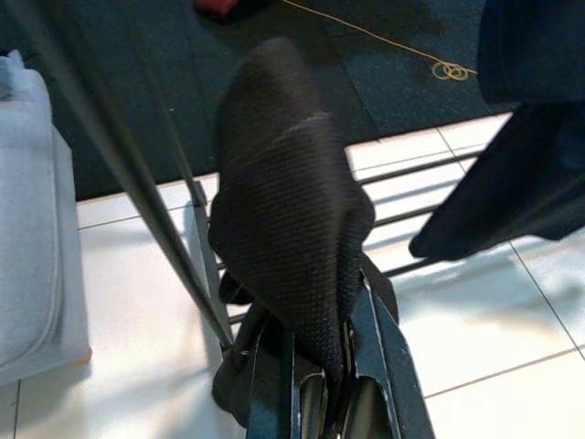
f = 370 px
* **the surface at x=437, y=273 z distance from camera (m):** 0.802
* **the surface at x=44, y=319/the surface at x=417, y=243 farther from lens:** surface at x=417, y=243
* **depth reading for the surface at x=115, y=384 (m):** 0.659
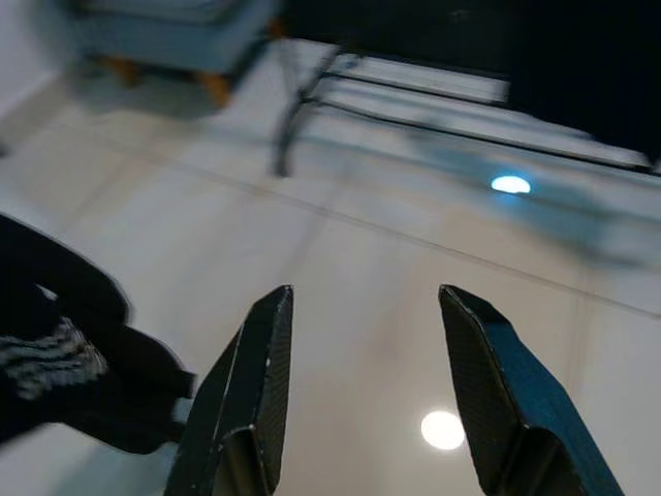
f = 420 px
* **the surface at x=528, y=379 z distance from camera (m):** 0.073
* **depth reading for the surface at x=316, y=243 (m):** 0.867
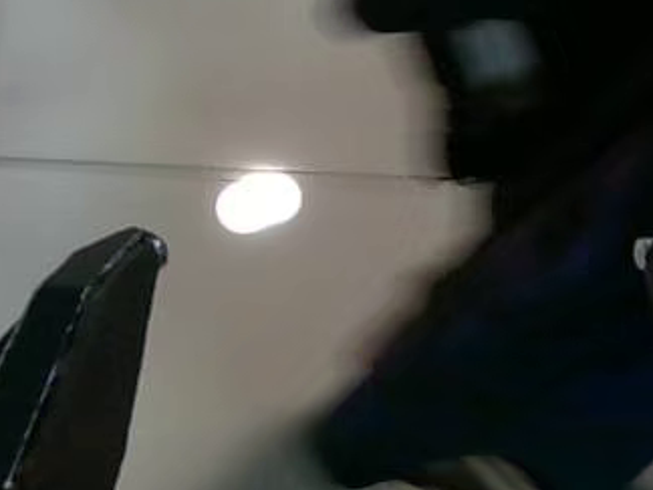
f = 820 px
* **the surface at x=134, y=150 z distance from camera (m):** 0.814
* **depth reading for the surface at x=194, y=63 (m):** 0.845
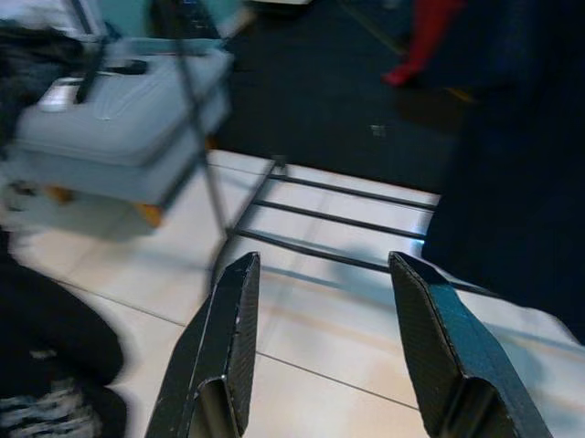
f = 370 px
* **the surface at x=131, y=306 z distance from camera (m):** 0.827
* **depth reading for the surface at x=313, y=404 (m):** 0.689
